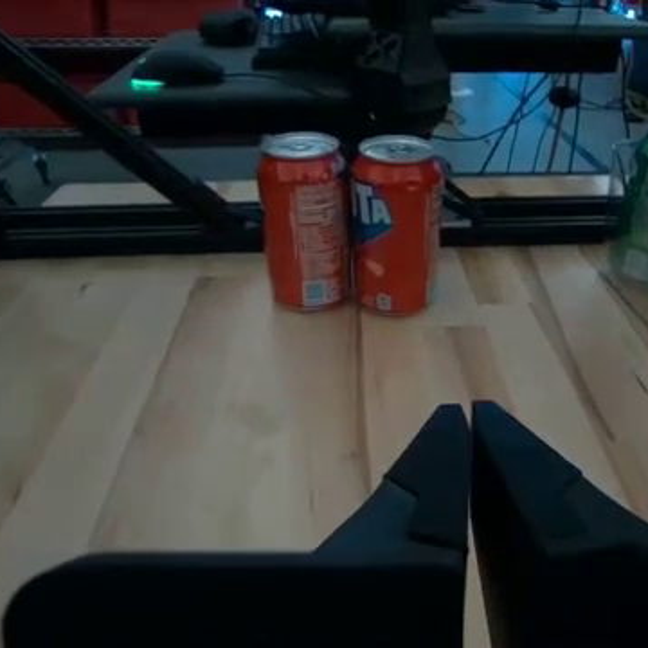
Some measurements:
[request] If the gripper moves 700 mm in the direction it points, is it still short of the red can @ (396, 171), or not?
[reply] Nope.
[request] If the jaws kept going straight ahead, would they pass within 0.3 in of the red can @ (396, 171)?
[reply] Nope.
